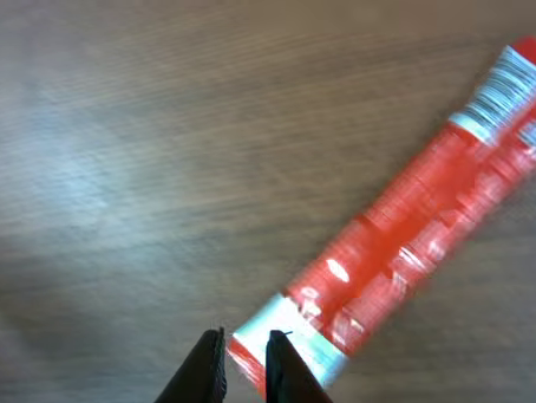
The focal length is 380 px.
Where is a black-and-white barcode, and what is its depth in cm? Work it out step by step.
Pixel: (516, 83)
Edges: (473, 135), (531, 63)
Size in pixels = √((531 − 473)² + (135 − 63)²) = 92 px
Physical size ≈ 3.1 cm
Distance from the camera = focal length × physical size / size in pixels = 380 × 3.1 / 92 = 12.8 cm
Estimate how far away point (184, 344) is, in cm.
15.3
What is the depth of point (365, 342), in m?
0.140
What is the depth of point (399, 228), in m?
0.136
